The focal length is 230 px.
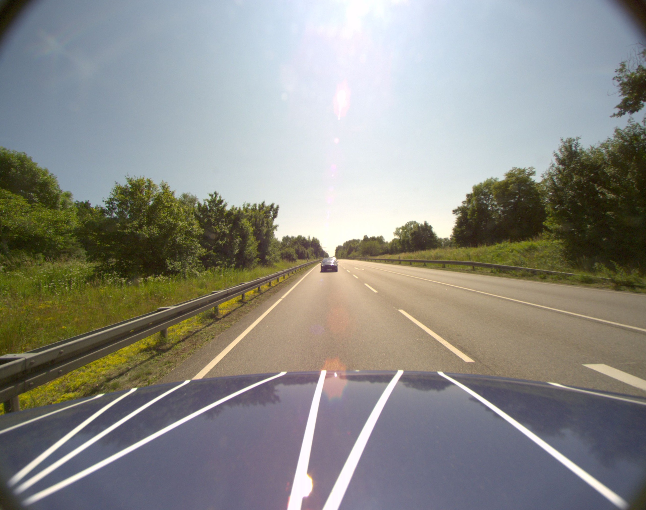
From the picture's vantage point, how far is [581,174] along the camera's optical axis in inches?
495

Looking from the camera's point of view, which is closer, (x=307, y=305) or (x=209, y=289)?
(x=307, y=305)

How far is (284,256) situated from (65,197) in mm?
25582

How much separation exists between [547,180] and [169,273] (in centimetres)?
2218

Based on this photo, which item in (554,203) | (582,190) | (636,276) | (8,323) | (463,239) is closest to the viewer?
(8,323)

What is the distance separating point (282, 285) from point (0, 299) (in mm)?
9470

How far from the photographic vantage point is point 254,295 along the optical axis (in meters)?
9.68

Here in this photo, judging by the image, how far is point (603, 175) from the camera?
11.2 metres

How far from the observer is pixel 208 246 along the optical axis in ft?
46.4

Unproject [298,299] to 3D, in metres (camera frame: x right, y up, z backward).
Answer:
(-1.01, -1.65, -8.80)

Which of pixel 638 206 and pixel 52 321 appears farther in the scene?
pixel 638 206

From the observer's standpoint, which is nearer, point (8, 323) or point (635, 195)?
point (8, 323)

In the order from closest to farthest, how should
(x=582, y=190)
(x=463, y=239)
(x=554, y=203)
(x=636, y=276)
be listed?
(x=636, y=276), (x=582, y=190), (x=554, y=203), (x=463, y=239)

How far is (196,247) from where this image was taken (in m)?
12.4

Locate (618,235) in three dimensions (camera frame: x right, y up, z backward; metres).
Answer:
(13.80, 1.04, -10.63)

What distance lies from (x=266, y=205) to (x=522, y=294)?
905 inches

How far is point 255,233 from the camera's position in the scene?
22022 mm

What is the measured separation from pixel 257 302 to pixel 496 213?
3653 centimetres

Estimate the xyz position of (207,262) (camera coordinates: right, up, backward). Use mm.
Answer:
(-7573, -300, -14712)

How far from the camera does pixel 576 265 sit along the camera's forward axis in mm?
12419

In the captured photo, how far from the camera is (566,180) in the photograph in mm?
13518

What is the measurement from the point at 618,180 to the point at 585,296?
8305mm

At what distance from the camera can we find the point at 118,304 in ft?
21.4
